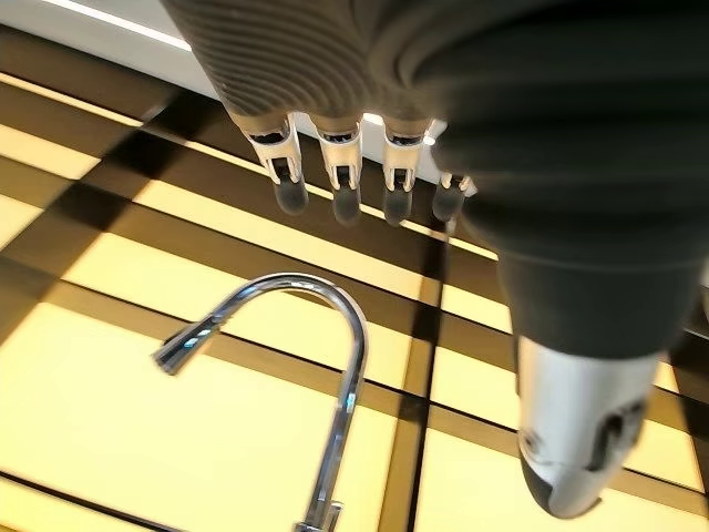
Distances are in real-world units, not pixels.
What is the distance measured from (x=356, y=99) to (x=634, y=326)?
0.278 ft

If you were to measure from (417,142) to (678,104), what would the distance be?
0.111 metres

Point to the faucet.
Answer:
[352,376]

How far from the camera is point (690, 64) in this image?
0.154ft

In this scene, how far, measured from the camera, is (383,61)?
6.8 centimetres

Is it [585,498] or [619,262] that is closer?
[619,262]

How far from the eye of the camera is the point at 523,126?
0.197 ft

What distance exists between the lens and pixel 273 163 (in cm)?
15.8

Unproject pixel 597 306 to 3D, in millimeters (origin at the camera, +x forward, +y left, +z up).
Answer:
(71, -48, -4)

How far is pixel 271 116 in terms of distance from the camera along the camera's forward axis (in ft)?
0.375

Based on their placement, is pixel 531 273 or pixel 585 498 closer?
pixel 531 273

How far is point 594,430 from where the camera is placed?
9.2 cm

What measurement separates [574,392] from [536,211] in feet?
0.173

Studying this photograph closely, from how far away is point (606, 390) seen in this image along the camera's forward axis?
87mm

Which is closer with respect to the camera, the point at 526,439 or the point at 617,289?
the point at 617,289

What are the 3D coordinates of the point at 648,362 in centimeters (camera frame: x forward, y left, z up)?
(8.3, -6.8, -1.8)

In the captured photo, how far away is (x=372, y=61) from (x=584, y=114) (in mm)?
41

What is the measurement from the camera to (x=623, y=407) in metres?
0.088
